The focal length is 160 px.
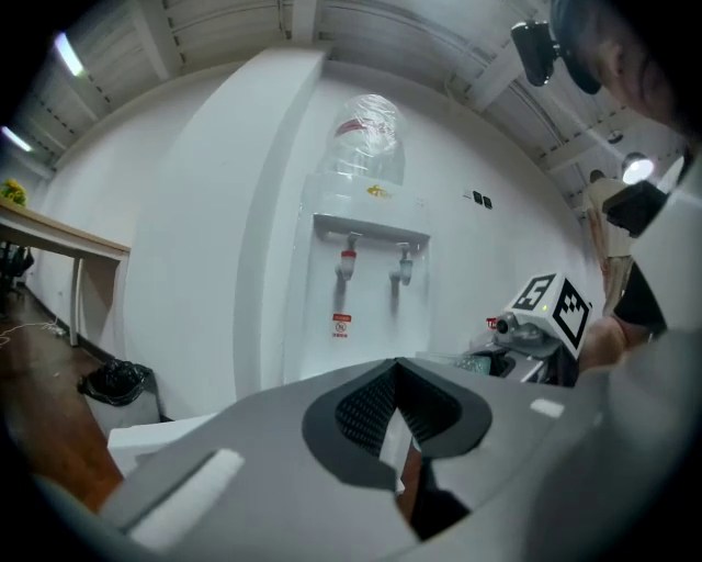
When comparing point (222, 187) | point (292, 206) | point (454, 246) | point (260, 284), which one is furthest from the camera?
point (454, 246)

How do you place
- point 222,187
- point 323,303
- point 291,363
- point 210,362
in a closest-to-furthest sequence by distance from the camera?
point 291,363
point 323,303
point 210,362
point 222,187

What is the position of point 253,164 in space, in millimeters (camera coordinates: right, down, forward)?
(-345, -401, 447)

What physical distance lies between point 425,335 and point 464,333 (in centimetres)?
80.0

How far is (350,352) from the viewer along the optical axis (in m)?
0.304

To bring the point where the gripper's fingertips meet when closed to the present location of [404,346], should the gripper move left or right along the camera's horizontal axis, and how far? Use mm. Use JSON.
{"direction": "right", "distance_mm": 98}

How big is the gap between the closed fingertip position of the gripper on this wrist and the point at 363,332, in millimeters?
211

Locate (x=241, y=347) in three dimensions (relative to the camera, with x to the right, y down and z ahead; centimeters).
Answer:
(-34.8, 20.8, 43.4)

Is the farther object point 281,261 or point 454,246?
point 454,246

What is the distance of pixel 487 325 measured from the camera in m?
0.903

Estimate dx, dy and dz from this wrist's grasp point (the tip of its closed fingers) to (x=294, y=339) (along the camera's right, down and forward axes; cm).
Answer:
(-10.7, 4.5, 14.7)

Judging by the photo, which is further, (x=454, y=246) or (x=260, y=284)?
(x=454, y=246)

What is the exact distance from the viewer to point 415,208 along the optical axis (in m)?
0.331

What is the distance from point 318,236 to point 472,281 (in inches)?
41.56

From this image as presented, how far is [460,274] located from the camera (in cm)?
92.2

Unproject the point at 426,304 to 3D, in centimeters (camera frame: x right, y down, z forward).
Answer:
(15.1, 5.1, 33.0)

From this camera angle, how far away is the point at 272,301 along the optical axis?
2.084 feet

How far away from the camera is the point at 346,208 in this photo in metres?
0.293

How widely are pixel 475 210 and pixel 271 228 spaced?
1.380 metres

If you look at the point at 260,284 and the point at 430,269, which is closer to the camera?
the point at 430,269

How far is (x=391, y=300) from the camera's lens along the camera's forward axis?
33.5 centimetres

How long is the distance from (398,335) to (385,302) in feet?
0.249

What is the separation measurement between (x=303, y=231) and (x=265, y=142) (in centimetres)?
52.6

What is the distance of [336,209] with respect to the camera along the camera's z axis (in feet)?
0.947

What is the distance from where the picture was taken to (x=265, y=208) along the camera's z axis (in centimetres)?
57.5

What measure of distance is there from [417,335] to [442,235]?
82.0 cm

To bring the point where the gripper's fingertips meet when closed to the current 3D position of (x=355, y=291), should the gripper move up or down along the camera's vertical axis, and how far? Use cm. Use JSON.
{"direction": "up", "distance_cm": 3.2}
